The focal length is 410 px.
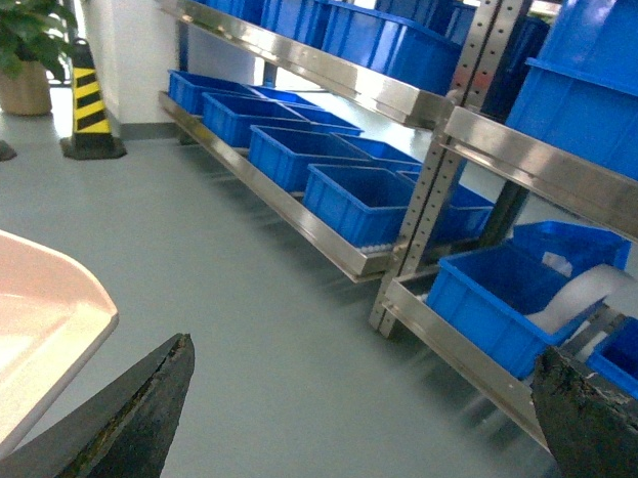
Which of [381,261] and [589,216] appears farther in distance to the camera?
[381,261]

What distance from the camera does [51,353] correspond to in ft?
0.69

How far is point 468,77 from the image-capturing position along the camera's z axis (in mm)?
1118

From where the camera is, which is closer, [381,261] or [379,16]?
[379,16]

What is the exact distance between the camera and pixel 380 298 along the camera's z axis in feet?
5.08

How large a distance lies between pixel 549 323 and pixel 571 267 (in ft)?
0.80

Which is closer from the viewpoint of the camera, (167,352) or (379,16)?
(167,352)

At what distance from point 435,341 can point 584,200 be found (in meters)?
0.58

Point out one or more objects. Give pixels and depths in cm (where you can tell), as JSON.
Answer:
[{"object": "yellow-and-black striped cone", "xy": [88, 104], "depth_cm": 239.3}, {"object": "potted plant", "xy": [25, 54]}]

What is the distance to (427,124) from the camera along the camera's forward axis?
1204 mm

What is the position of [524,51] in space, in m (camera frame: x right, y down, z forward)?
(0.591, -0.539, 1.174)

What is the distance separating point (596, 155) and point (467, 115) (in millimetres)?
300

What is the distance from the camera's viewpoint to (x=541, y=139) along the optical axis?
3.018 ft

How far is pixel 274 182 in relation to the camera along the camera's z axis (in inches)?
69.78

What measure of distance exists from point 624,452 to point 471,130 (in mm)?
1048

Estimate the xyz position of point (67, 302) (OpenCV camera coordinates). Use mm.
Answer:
(-144, 37, 235)

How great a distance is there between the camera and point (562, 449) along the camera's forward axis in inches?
3.47

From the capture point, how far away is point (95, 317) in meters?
0.23
